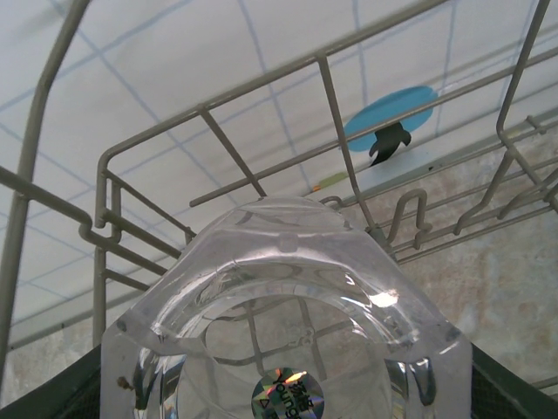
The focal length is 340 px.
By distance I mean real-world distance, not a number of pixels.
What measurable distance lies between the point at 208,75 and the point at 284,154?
0.100m

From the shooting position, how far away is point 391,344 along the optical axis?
77 mm

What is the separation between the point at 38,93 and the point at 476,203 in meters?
0.305

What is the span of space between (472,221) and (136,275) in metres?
0.320

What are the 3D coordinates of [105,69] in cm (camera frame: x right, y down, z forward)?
(-9.7, -8.0, 19.1)

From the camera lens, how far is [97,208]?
0.511ft

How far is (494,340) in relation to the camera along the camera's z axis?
0.222 m

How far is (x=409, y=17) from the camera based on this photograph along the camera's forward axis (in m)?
0.212

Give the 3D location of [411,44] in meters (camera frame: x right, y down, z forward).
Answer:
(0.092, -0.116, 0.235)

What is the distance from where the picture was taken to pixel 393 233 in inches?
10.68

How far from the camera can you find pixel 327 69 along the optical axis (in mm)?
226

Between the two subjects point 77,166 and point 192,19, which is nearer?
point 192,19

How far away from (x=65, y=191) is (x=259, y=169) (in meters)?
0.151

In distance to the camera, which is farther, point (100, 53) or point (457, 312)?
point (457, 312)

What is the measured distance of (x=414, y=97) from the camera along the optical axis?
0.910 feet

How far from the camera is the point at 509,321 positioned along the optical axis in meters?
0.224

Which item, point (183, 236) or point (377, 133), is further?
point (183, 236)

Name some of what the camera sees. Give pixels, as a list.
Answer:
- clear cup (288,288)
